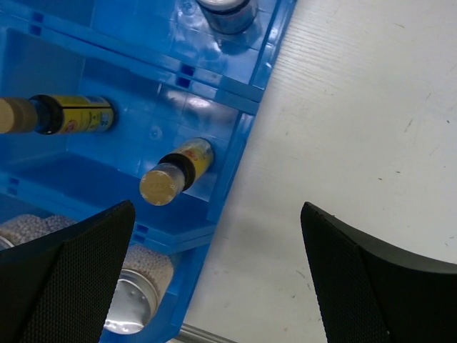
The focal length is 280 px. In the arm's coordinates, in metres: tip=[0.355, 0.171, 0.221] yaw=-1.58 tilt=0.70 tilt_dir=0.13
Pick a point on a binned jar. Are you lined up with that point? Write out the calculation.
Binned jar: pixel (226, 11)
Spot straight below the gripper: (240, 162)
Offset right in the image ≈ -0.012 m
Offset up in the image ≈ 0.139 m
Image right, in the arm's axes = (cos(yaw), sin(yaw)) = (cos(-1.58), sin(-1.58)) = (-0.009, -1.000)
Image up, in the arm's axes = (-sin(yaw), cos(yaw)) = (1.000, -0.009)
Move = offset right × image right + offset up × image up = -0.012 × (-0.009, -1.000) + 0.139 × (1.000, -0.009) = (0.139, 0.011) m
New position = tip + move = (0.355, 0.171) + (0.139, 0.011) = (0.494, 0.182) m
Length of the move = √(0.139² + 0.011²) = 0.139 m
Lined up (within 0.02 m)? 0.139 ≥ 0.02, so no
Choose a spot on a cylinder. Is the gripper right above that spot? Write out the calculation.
Cylinder: pixel (135, 292)
Spot straight below the gripper: (240, 162)
Offset right in the image ≈ -0.079 m
Offset up in the image ≈ -0.098 m
Image right, in the arm's axes = (cos(yaw), sin(yaw)) = (cos(-1.58), sin(-1.58)) = (-0.009, -1.000)
Image up, in the arm's axes = (-sin(yaw), cos(yaw)) = (1.000, -0.009)
Move = offset right × image right + offset up × image up = -0.079 × (-0.009, -1.000) + (-0.098) × (1.000, -0.009) = (-0.097, 0.080) m
New position = tip + move = (0.355, 0.171) + (-0.097, 0.080) = (0.258, 0.251) m
Length of the move = √((-0.097)² + 0.080²) = 0.126 m
Lined up (within 0.02 m)? 0.126 ≥ 0.02, so no
